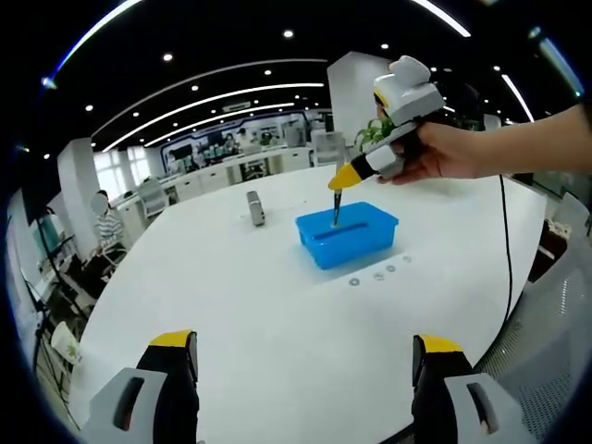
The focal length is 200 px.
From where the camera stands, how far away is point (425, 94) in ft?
0.429

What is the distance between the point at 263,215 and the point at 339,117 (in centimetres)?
367.9

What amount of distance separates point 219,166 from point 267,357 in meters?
2.663

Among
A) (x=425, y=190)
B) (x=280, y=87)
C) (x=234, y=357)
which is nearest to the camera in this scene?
(x=234, y=357)

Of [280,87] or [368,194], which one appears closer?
[368,194]

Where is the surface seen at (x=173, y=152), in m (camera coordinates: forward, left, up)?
(4.135, 3.771, 2.518)

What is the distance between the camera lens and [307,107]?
4630 mm

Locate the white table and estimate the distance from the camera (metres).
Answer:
(232, 306), 0.272 metres

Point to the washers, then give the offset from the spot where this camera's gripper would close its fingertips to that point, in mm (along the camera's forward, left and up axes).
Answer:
(378, 274), offset (181, -112, 6)

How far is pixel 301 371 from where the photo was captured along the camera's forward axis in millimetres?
179

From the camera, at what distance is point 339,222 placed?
1.378 ft

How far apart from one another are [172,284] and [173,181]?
2605 mm

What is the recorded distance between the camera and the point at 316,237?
40.6 cm

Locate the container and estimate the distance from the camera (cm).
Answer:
[347, 240], 30.8 cm

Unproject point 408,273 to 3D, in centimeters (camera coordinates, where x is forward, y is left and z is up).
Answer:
(28.6, -16.5, -5.2)

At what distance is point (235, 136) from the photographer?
4640mm

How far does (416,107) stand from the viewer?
14.3 cm

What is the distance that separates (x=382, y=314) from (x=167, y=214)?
1.000 meters

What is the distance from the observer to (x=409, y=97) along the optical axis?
0.458ft
